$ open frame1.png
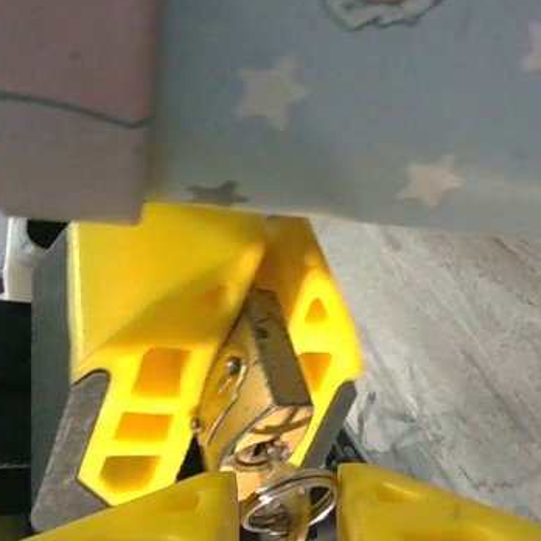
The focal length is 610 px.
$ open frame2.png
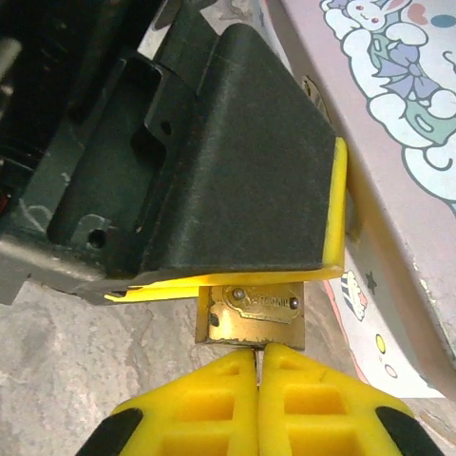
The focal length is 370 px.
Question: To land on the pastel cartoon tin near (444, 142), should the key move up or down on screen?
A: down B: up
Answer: B

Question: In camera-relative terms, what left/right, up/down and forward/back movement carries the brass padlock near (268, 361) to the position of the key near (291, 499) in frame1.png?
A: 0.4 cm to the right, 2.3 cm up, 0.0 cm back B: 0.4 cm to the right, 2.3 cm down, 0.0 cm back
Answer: B

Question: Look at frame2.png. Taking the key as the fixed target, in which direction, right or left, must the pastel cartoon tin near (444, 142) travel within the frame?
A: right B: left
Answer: B

